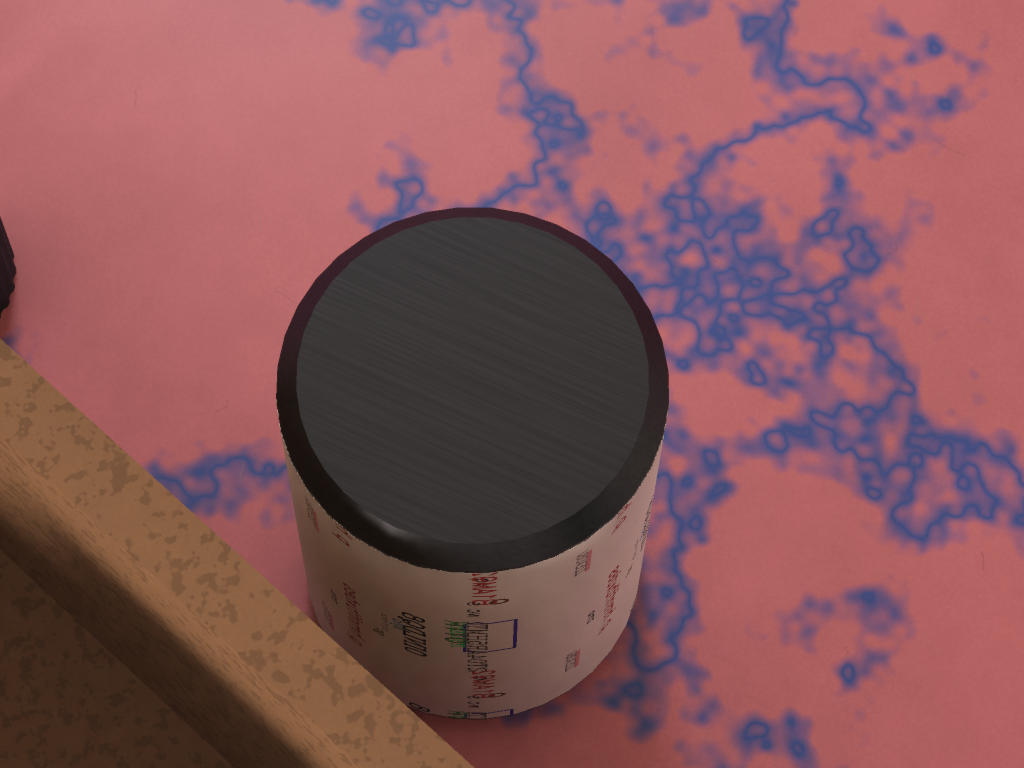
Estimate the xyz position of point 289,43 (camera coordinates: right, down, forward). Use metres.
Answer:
(-0.053, -0.082, 0.682)

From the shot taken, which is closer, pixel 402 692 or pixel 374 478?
pixel 374 478

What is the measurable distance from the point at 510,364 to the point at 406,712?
2.87 inches

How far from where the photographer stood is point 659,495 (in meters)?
0.640

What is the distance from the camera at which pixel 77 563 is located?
56.1 cm

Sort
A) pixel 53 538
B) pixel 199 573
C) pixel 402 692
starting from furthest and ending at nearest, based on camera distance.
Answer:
1. pixel 402 692
2. pixel 53 538
3. pixel 199 573

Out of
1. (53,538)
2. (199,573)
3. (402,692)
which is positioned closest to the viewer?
(199,573)

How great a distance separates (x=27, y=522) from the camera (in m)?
0.570

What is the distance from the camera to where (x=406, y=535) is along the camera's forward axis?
520mm

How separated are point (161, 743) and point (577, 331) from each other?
0.482 ft

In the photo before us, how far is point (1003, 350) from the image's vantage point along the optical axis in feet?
2.147

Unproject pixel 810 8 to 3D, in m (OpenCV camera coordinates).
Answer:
(0.072, -0.091, 0.687)

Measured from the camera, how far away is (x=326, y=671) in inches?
19.67

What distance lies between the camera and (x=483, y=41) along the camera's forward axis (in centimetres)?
68.3

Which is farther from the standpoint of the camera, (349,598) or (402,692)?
(402,692)

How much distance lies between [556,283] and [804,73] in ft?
0.539

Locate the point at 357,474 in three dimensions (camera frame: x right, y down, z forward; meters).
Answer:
(-0.028, 0.017, 0.524)

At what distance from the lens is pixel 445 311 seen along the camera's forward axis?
536 mm

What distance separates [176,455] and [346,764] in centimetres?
15.5

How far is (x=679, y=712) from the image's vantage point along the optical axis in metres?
0.621

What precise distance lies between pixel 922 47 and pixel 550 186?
97 millimetres

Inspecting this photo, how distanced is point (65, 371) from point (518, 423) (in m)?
0.160

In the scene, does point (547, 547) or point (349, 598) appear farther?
point (349, 598)
